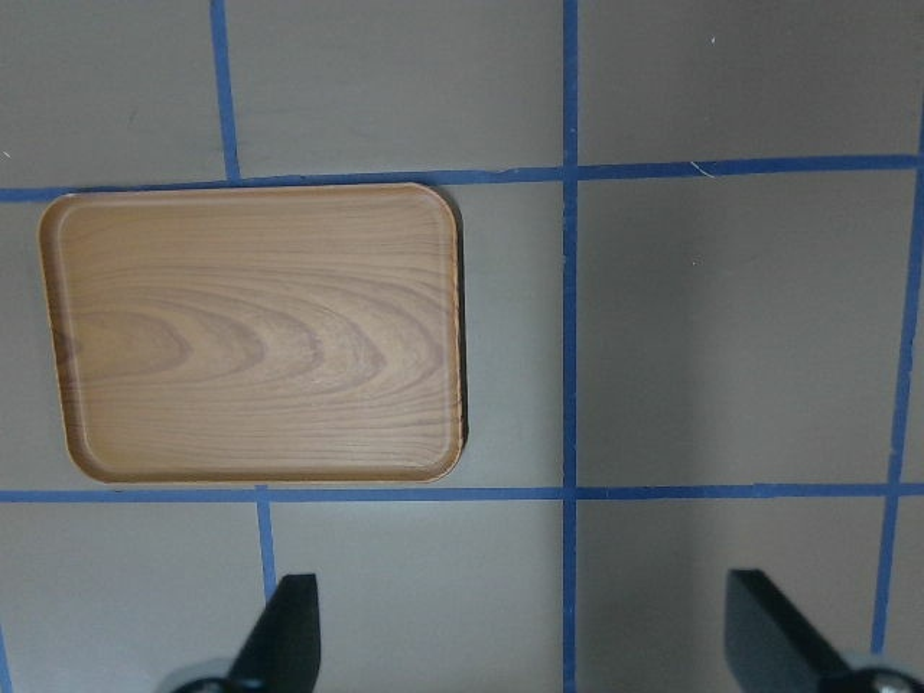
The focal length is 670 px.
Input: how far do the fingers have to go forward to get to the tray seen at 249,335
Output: 35.0cm from the fingertips.
